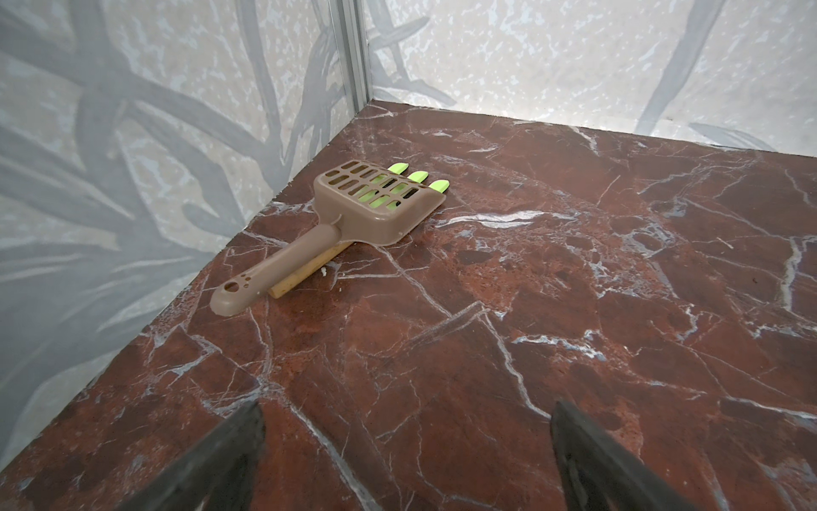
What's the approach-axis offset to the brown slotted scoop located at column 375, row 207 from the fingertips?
14.3 centimeters
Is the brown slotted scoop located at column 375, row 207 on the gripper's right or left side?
Left
